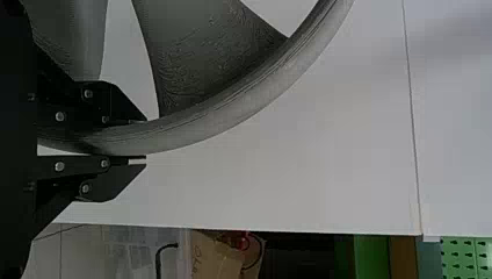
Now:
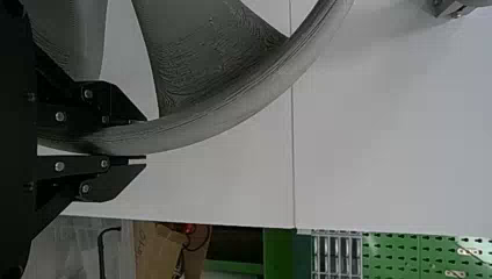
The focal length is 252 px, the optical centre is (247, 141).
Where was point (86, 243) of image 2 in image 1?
[137, 261]
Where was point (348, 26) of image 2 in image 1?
[470, 27]
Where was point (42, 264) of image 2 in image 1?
out of view
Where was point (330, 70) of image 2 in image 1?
[452, 71]
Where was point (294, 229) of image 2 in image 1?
[420, 236]
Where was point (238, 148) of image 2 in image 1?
[354, 152]
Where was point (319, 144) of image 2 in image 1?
[445, 146]
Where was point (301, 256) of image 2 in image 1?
[429, 266]
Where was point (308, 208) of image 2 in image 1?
[436, 213]
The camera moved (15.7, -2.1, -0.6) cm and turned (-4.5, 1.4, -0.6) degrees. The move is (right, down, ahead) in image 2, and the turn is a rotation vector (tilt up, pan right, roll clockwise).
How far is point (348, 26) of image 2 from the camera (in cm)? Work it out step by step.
In image 1: (470, 27)
Lens distortion: small
Without the rotation = (470, 27) rotated by (4.5, -1.4, 0.6) degrees = (469, 7)
Shift in x = 469 - 348 = 121 px
Pixels from centre = 469 - 247 = 222 px
Depth = (focal length × move right - pixels from centre × move ahead) / shift = (252 × 15.7 - 222 × (-0.6)) / 121 = (3956.4 - (-133.2)) / 121 = 4089.6 / 121 = 33.8 cm
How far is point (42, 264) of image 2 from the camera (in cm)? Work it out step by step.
In image 1: out of view, so can't triangulate
Estimated depth ≈ 80.3 cm
